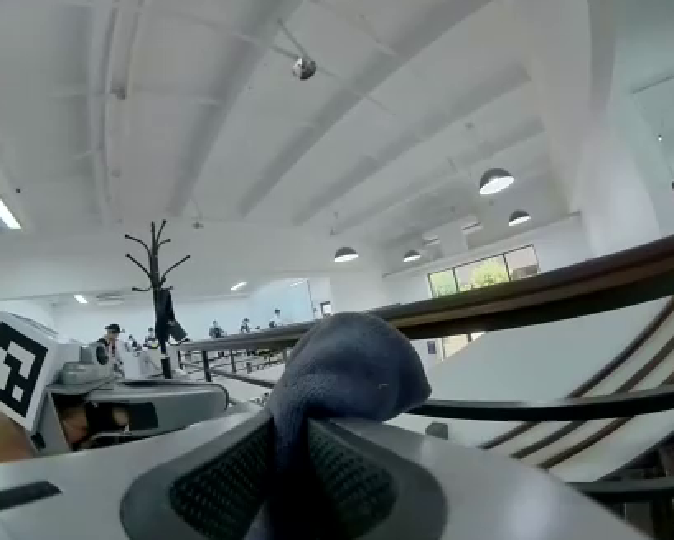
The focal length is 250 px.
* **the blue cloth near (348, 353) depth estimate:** 0.4 ft
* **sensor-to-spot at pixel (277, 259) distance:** 19.9 ft
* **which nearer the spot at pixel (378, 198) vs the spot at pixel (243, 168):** The spot at pixel (243, 168)
